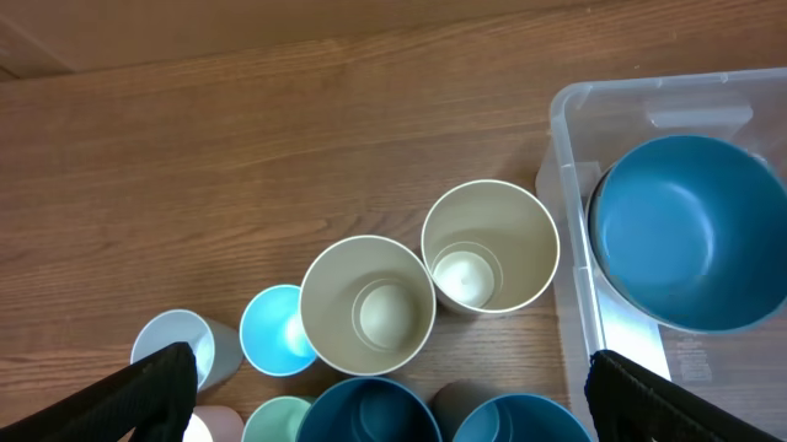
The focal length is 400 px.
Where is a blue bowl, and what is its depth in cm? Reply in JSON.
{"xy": [690, 206], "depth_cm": 38.6}
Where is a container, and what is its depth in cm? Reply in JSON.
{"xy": [610, 116], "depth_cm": 35.6}
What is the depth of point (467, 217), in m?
0.339
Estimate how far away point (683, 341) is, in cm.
38.8
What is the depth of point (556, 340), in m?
0.401
